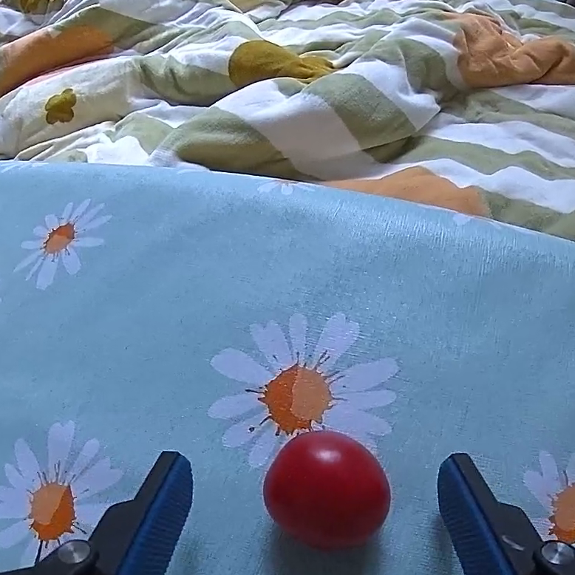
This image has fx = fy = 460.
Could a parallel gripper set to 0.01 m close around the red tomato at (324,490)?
No
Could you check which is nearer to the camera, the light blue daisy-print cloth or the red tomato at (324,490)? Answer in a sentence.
The red tomato is closer.
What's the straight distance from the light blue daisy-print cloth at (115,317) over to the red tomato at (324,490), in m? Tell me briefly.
Straight line: 0.113 m.
